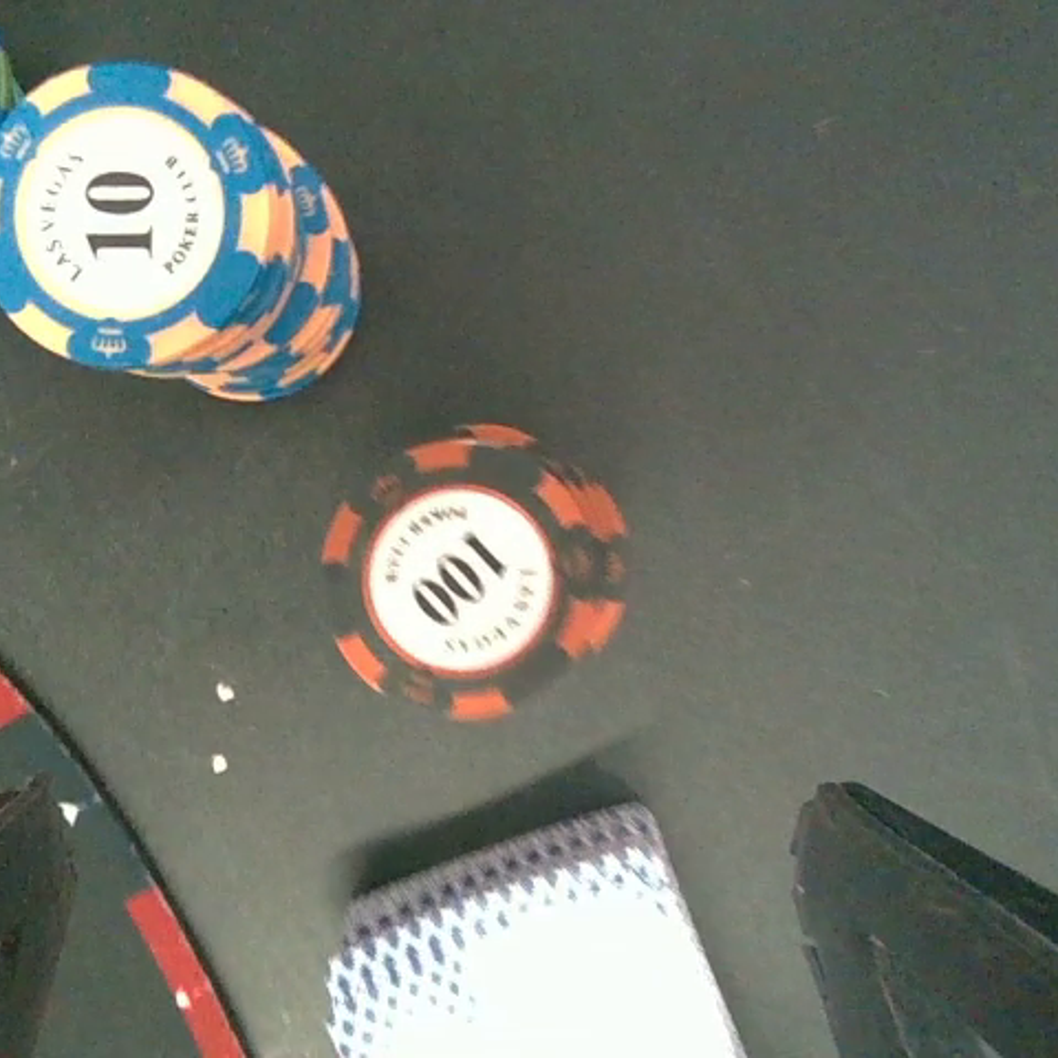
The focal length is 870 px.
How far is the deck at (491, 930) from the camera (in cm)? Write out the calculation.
Real span ≈ 6.1 cm
Endpoints: (349, 930), (695, 930)
Span in pixels = 695 − 349 = 346 px
Distance from the camera = focal length × real span ÷ span in pixels = 870 × 6.1 ÷ 346 = 15.3 cm
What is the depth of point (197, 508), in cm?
16.4
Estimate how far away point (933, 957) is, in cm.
7.1
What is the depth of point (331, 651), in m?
0.165
